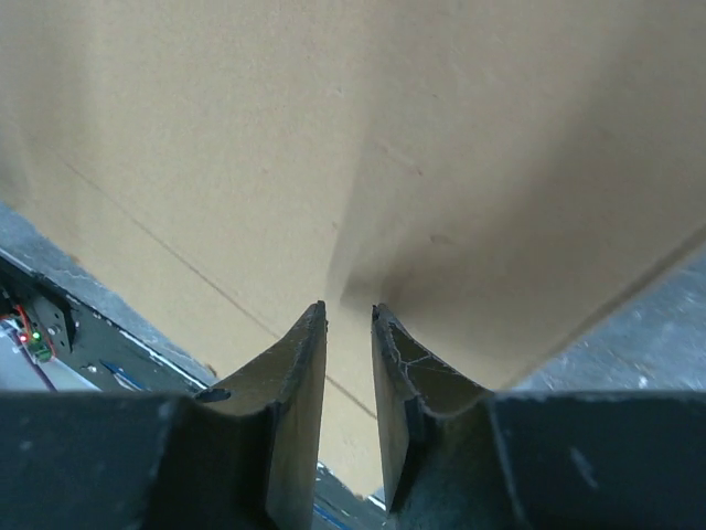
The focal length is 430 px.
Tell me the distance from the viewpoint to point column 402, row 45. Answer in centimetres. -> Roughly 10.9 centimetres.
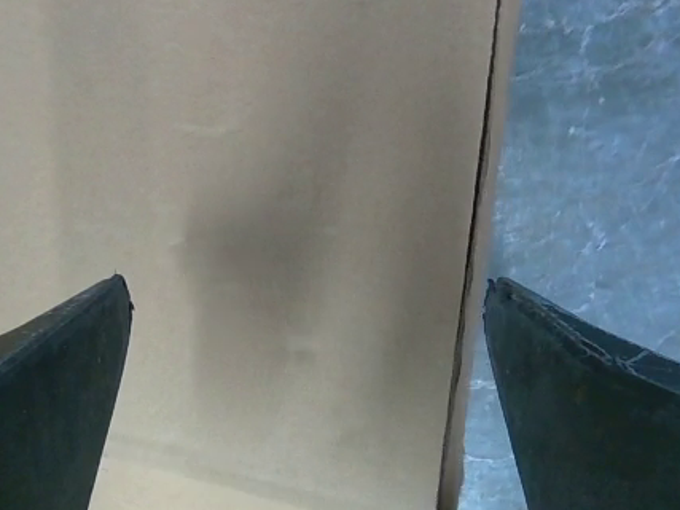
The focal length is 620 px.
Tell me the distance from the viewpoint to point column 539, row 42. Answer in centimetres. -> Roughly 24.2 centimetres.
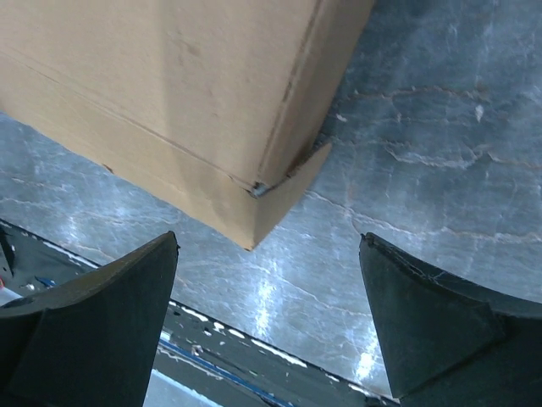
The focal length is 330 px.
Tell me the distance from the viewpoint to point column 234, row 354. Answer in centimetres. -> Roughly 28.9 centimetres.
